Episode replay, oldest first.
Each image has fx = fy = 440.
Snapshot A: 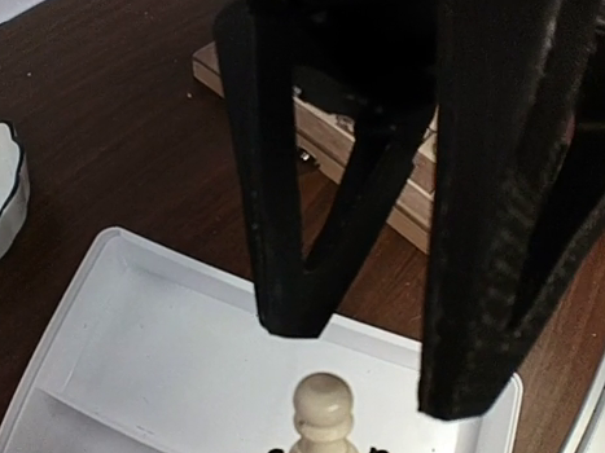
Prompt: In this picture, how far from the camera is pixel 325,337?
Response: ~26.2 cm

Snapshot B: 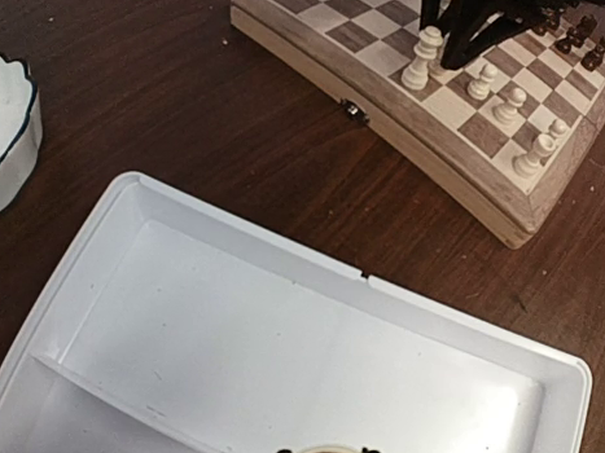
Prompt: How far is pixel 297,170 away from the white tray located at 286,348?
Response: ~11.3 cm

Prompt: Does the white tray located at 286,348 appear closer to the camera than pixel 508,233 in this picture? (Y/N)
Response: Y

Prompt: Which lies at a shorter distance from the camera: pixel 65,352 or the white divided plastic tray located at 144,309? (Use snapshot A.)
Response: pixel 65,352

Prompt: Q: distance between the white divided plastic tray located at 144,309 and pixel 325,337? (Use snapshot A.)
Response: ~11.6 cm

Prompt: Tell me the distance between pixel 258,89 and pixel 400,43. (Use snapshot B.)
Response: ~11.5 cm

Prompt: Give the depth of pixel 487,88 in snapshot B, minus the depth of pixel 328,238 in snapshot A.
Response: 17.8 cm

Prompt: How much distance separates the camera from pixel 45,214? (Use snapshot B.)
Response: ~24.4 cm

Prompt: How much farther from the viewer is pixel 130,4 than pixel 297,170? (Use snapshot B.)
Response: ~7.2 cm

